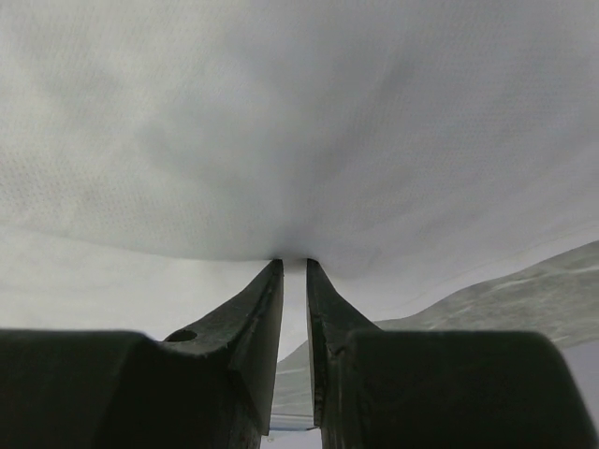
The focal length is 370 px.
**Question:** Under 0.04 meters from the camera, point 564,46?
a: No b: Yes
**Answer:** a

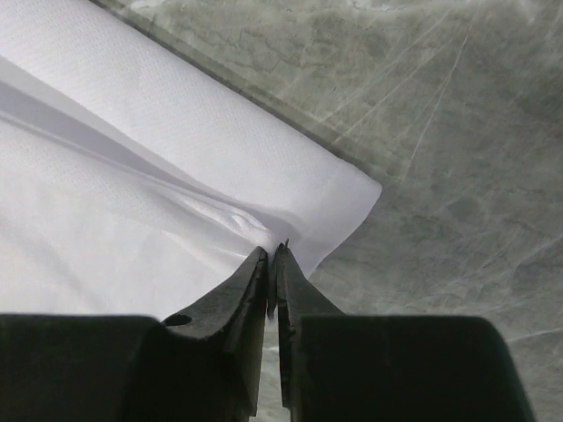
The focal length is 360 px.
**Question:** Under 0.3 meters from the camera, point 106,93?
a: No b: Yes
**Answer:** b

